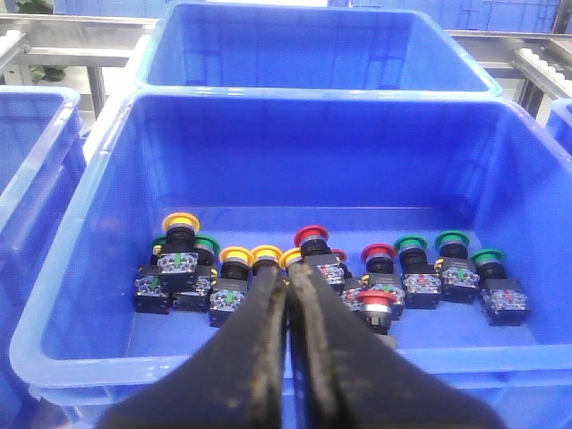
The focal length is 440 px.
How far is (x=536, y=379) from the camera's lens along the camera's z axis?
265 mm

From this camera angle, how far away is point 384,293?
0.413 m

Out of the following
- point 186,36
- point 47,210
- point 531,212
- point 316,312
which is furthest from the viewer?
point 186,36

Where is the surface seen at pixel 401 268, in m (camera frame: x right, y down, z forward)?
(0.131, 0.061, 0.502)

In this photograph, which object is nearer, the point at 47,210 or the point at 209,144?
the point at 47,210

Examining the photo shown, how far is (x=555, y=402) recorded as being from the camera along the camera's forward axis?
298mm

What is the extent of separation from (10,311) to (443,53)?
615mm

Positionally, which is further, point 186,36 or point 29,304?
point 186,36

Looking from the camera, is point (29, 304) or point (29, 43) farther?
point (29, 43)

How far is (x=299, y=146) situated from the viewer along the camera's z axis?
510 millimetres

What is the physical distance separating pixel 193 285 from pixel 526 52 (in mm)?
1094

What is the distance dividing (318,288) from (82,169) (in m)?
0.416

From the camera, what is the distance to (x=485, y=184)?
53.1 cm

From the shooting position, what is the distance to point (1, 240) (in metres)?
0.309

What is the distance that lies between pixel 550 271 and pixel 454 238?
0.105 m

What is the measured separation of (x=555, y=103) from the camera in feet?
1.619

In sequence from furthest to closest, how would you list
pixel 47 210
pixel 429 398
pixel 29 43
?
pixel 29 43
pixel 47 210
pixel 429 398

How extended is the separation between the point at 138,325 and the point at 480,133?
1.408ft

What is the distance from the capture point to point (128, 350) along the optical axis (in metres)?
0.415

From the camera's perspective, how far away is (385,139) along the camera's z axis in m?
0.511

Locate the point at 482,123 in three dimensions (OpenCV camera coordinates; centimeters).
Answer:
(22.6, -10.5, 50.2)

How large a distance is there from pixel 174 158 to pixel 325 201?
19.8 cm

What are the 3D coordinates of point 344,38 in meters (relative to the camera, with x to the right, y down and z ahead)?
(0.101, -0.303, 0.749)
